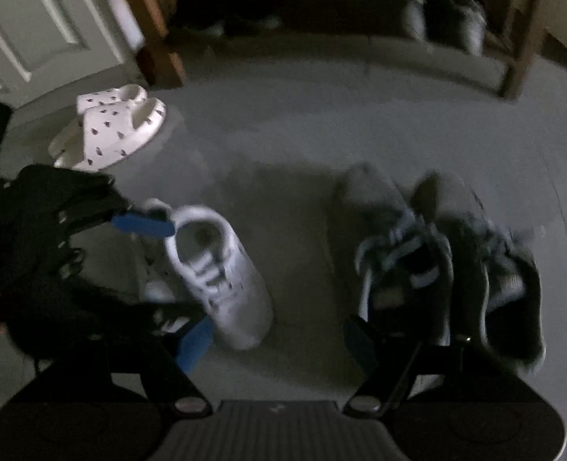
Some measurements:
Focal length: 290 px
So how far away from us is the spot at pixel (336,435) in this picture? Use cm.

4 centimeters

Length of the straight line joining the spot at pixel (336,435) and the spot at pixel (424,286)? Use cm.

19 centimeters

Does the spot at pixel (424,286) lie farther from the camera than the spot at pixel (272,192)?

no

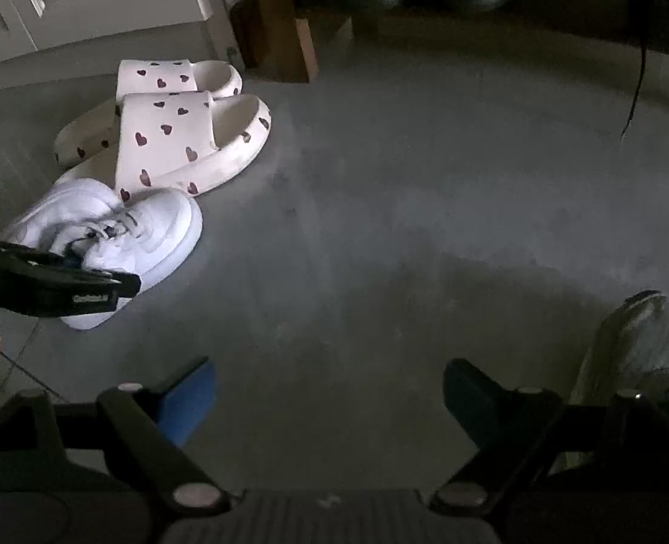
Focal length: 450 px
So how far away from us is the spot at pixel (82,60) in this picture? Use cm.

60 centimeters

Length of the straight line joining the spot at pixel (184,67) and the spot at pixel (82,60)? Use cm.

33 centimeters

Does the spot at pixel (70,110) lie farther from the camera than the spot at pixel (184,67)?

yes

